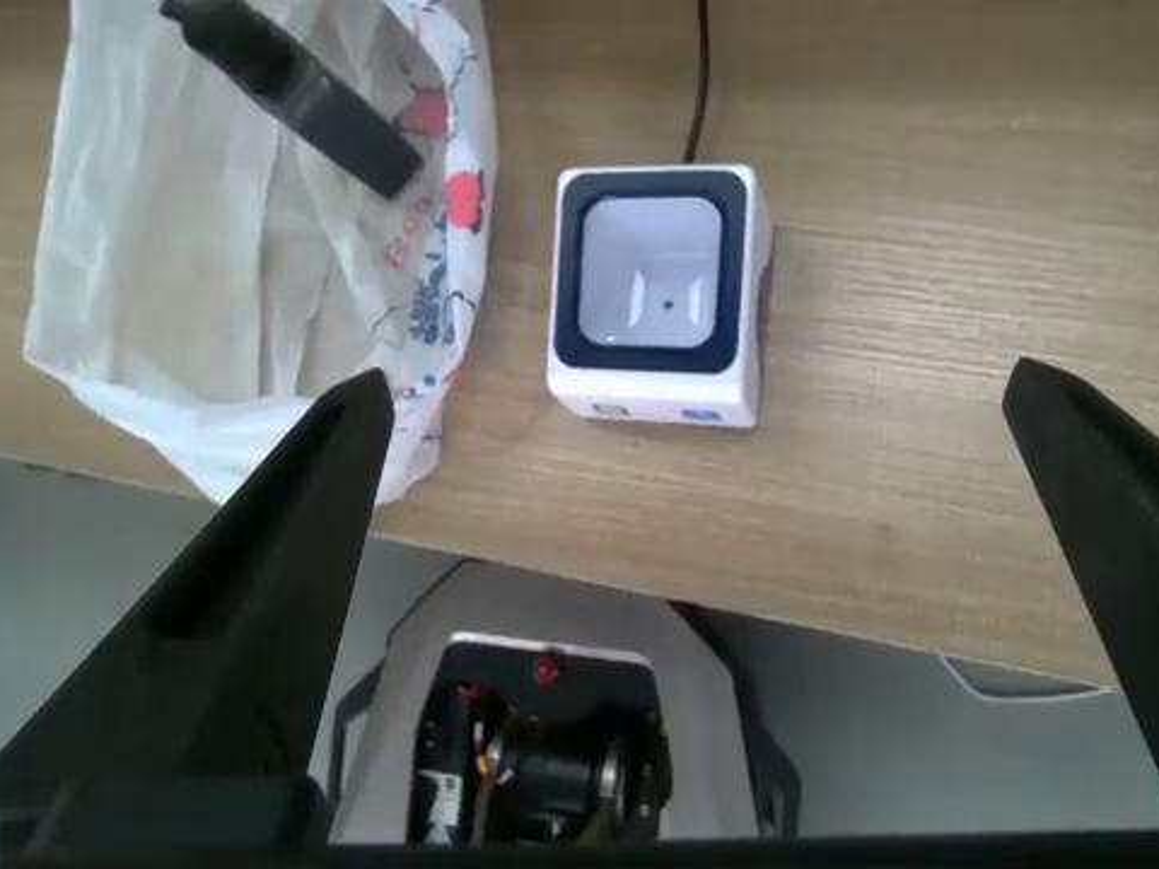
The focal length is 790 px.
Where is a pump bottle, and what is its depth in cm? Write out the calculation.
Position in the image: (298, 85)
Endpoints: (268, 113), (314, 58)
Span in pixels = √((314 - 268)² + (113 - 58)²) = 72 px
Real span ≈ 3.5 cm
Distance = focal length × real span / span in pixels = 790 × 3.5 / 72 = 38.4 cm
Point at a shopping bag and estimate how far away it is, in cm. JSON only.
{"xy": [225, 266], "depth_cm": 45.8}
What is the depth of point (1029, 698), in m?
1.001
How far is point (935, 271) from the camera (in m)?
0.383
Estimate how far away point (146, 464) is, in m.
0.475
